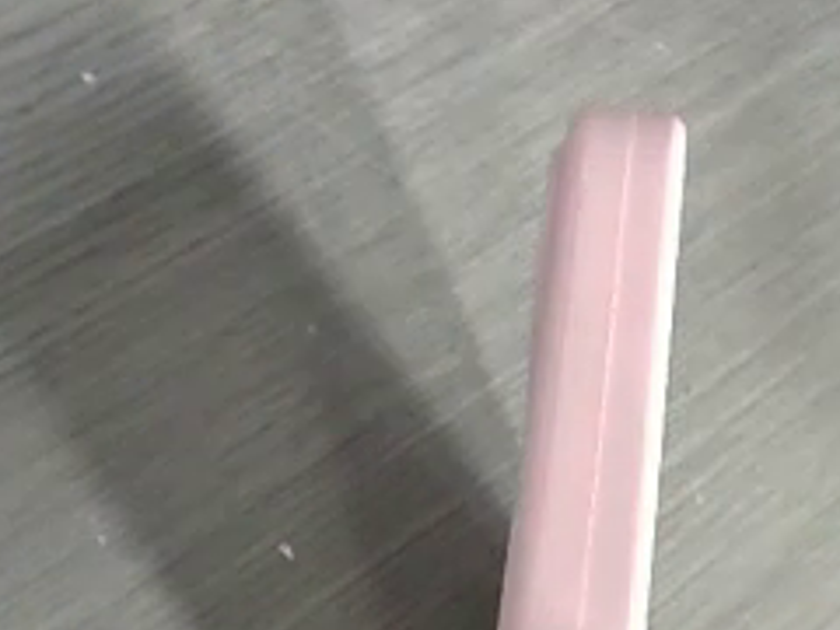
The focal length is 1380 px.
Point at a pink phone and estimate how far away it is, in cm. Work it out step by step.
Location: (579, 575)
Edges: (507, 560), (650, 574)
Apparent size = sqrt((650 - 507)**2 + (574 - 560)**2) = 144 px
True size ~ 1.3 cm
Depth = focal length * true size / apparent size = 1380 * 1.3 / 144 = 12.5 cm
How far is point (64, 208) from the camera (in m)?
0.18
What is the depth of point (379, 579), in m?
0.23
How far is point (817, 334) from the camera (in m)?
0.28
